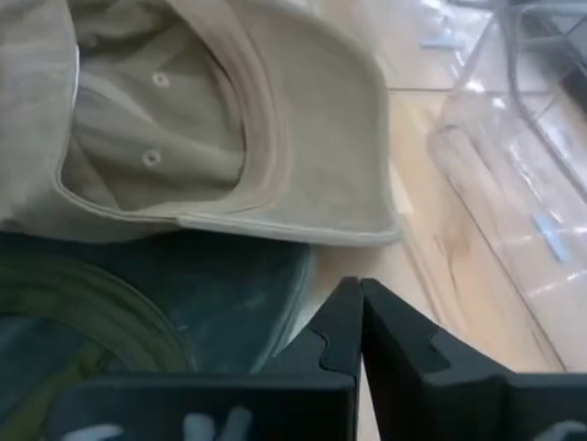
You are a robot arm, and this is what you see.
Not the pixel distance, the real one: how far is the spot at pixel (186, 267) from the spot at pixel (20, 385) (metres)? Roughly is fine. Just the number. 0.08
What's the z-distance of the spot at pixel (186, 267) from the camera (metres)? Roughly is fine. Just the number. 0.21
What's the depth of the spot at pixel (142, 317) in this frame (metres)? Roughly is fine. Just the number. 0.20
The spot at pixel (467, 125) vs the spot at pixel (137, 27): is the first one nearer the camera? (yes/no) No
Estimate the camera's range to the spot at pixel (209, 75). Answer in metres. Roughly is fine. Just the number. 0.25
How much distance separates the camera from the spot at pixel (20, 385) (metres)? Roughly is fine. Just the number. 0.17
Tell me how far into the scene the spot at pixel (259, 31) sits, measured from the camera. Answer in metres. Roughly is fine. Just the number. 0.24
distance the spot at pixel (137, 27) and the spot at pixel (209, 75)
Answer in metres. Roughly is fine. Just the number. 0.05
